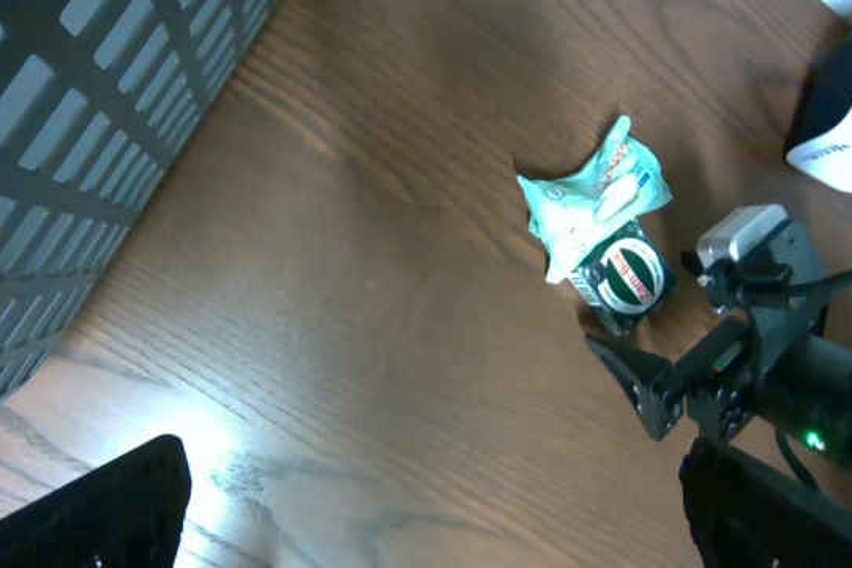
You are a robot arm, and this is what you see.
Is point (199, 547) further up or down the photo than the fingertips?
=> Point (199, 547) is further down in the photo.
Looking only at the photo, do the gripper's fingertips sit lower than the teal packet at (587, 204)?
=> Yes.
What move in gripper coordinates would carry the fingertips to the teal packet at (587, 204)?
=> Move the gripper 10.7 centimetres to the right, 3.3 centimetres down and 27.1 centimetres forward.
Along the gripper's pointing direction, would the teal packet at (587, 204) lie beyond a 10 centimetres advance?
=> Yes.
